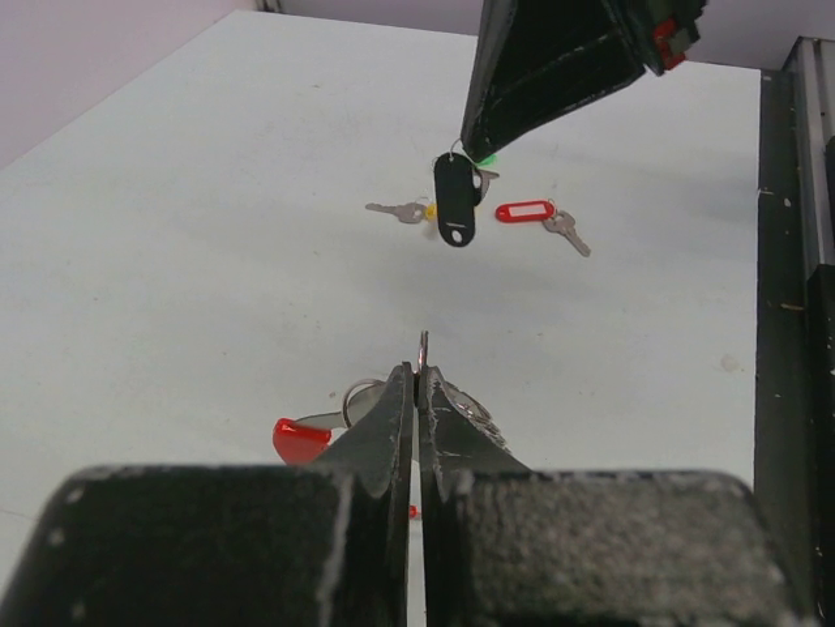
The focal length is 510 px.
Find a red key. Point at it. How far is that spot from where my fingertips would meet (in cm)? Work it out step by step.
Where the fingertips would meet: at (415, 378), depth ~ 14.9 cm
Red key: at (509, 214), depth ~ 42.5 cm
Ahead = object depth - fingertip depth = 42.5 - 14.9 = 27.6 cm
Right of the fingertips ~ 7.5 cm
Down from the fingertips ~ -10.3 cm
Total distance = sqrt(ahead**2 + right**2 + down**2) = sqrt(27.6**2 + 7.5**2 + (-10.3)**2) = 30.4 cm
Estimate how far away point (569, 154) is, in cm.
47.7
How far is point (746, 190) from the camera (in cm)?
43.3
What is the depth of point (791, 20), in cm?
57.5
